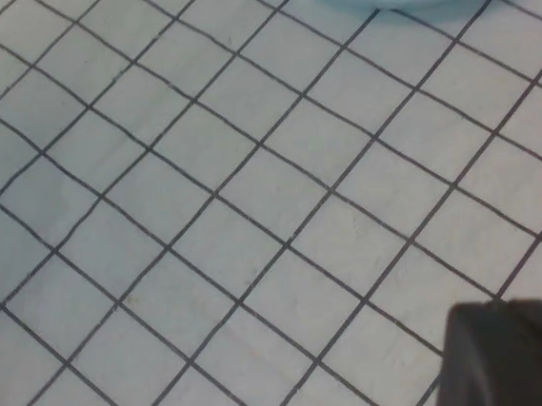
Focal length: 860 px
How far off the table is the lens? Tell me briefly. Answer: The lens's height over the table is 16.7 inches.
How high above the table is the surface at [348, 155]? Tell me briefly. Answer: Measured up from the table, the surface at [348, 155] is at 0.0 inches.
